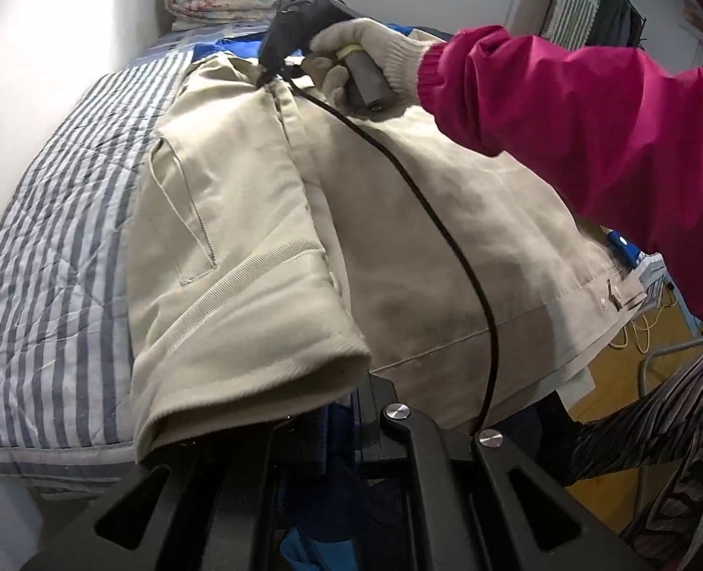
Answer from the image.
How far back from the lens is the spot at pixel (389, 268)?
19.3 centimetres
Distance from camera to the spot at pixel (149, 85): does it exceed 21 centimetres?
Yes
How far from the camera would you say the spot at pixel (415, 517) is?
4.5 centimetres
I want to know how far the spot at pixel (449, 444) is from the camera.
6.7 centimetres
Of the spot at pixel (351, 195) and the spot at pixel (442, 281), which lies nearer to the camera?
The spot at pixel (442, 281)
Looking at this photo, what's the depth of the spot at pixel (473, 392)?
15.7 centimetres
